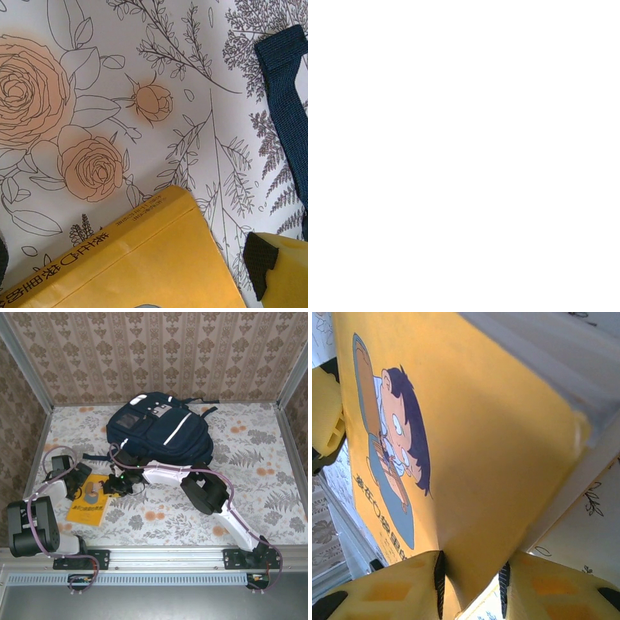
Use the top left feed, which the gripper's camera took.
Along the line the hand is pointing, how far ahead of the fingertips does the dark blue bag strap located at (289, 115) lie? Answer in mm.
72 millimetres ahead.
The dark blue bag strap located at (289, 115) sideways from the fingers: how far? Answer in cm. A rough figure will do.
From here, 10 centimetres right.
